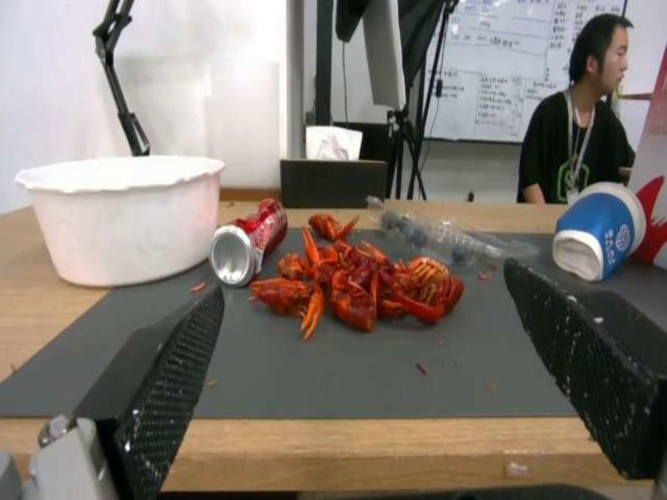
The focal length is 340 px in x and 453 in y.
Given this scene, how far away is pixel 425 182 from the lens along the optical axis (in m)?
2.812

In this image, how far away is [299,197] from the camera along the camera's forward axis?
72.9 cm

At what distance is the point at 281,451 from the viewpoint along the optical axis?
0.206 m

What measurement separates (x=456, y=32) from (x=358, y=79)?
0.724m

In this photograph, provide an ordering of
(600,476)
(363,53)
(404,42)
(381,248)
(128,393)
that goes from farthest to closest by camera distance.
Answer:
1. (363,53)
2. (404,42)
3. (381,248)
4. (600,476)
5. (128,393)

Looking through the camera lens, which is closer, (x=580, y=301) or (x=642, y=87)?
(x=580, y=301)

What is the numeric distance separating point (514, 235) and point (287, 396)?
0.534 m

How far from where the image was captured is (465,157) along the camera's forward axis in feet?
9.085

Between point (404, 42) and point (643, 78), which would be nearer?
point (404, 42)

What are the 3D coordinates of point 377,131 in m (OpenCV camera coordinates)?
(0.329, -0.683, 2.530)

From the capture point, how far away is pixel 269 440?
0.213 meters

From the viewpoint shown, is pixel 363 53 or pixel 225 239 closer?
pixel 225 239

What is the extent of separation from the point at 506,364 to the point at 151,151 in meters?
0.808

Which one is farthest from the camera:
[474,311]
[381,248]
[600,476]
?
[381,248]

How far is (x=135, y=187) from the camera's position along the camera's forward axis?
1.145ft

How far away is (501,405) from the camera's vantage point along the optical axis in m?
0.245

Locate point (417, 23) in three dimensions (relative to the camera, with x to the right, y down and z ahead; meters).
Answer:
(0.319, -0.658, 1.284)

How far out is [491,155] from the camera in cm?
277.1

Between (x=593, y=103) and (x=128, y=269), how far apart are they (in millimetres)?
2037

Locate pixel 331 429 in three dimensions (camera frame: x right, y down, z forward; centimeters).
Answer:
(-0.1, 8.7, 22.2)

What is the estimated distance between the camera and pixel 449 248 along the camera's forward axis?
46.3 cm

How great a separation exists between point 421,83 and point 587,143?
42.49 inches

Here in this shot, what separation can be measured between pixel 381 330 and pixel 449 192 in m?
2.717
